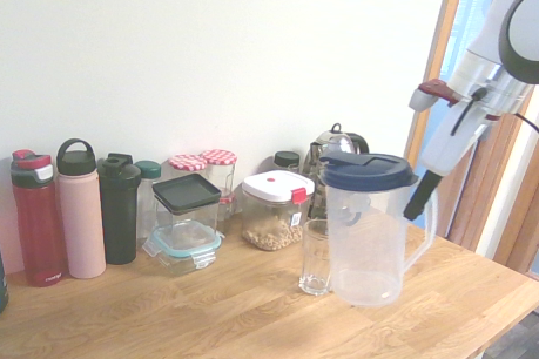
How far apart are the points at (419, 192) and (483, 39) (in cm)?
20.0
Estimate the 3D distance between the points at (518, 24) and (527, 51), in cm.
2.5
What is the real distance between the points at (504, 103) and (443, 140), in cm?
8.6
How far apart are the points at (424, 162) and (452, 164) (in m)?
0.030
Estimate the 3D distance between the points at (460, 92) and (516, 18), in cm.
14.4
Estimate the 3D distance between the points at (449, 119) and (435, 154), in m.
0.040
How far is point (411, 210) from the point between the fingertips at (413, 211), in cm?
1.2
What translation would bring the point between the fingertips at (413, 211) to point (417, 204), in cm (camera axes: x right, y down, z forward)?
-0.3, -0.9, -1.9
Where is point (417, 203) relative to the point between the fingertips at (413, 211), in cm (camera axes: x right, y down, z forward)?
-0.4, -1.1, -2.0
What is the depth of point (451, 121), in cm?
50.2
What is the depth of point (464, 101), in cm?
52.6
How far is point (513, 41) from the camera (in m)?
0.403
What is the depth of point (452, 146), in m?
0.505
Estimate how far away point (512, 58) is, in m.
0.409
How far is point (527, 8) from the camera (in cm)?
38.9
